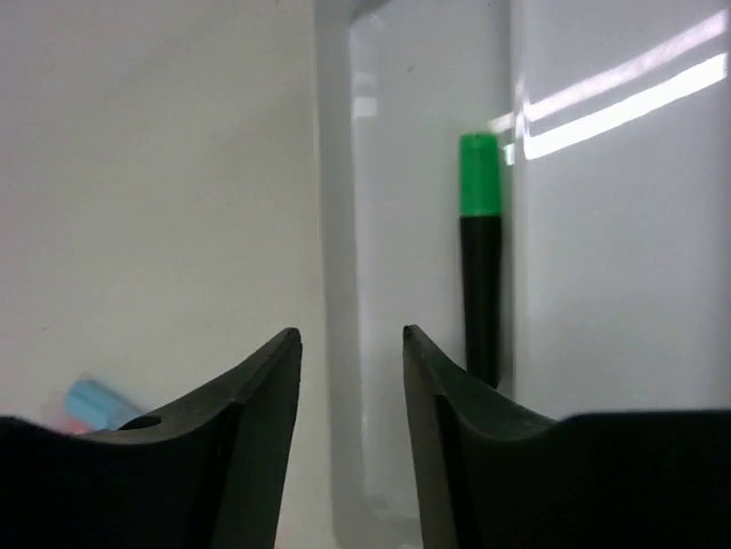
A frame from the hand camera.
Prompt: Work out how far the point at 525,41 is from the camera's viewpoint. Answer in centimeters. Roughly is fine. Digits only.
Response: 18

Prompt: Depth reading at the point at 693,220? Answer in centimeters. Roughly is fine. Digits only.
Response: 17

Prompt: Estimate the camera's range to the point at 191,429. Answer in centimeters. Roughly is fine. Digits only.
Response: 7

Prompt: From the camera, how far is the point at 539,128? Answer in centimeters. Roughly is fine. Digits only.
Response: 19

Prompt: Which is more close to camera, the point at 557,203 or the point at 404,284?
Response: point at 557,203

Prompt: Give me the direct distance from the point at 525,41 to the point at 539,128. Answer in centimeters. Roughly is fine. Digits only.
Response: 4

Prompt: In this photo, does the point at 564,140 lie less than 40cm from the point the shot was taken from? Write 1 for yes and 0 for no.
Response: 1

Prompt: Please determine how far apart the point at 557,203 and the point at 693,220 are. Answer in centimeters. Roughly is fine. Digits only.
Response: 5

